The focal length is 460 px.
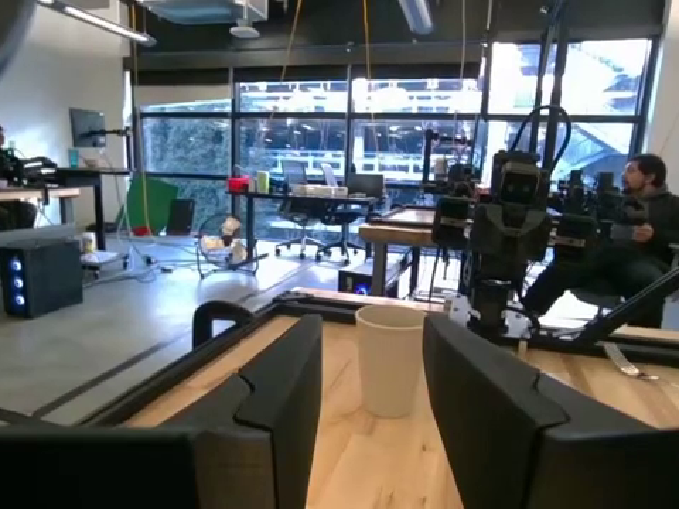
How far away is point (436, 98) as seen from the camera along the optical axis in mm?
4386

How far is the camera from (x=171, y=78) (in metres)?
4.98

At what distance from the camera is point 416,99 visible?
4427 millimetres

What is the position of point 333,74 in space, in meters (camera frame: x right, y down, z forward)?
(-0.065, -1.792, 4.563)

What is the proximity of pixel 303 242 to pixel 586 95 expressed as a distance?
9.751 feet

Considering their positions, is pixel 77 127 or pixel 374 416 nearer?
pixel 374 416

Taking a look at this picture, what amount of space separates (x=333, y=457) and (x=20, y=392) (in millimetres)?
2501

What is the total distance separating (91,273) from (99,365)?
2.11 m

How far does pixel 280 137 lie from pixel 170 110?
1.32 m

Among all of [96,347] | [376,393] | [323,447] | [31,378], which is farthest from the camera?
[96,347]

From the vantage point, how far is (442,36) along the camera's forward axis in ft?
14.17

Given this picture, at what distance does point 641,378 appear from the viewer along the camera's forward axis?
2.097 ft

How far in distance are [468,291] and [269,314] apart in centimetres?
35.2

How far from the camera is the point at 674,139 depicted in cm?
378.1

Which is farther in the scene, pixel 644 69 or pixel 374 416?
pixel 644 69

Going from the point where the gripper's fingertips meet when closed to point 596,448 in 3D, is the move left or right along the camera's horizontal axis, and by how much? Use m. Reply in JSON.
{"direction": "right", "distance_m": 0.018}

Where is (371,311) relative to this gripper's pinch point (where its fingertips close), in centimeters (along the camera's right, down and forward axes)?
(2.9, 4.8, 44.0)

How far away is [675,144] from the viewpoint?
3.78 meters

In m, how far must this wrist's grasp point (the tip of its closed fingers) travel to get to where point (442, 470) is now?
0.38

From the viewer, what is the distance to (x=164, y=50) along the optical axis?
4.96 m

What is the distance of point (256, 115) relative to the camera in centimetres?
480.3

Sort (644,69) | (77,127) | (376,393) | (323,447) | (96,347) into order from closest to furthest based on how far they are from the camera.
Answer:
(323,447)
(376,393)
(96,347)
(644,69)
(77,127)

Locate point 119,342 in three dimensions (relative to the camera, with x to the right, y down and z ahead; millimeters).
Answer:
(-1423, 572, 2928)

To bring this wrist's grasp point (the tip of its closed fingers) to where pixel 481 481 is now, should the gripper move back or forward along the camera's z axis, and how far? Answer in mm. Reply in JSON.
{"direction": "back", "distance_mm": 35}

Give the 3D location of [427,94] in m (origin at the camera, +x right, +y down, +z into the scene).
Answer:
(0.845, -1.537, 4.403)

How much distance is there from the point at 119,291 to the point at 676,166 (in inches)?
190.25
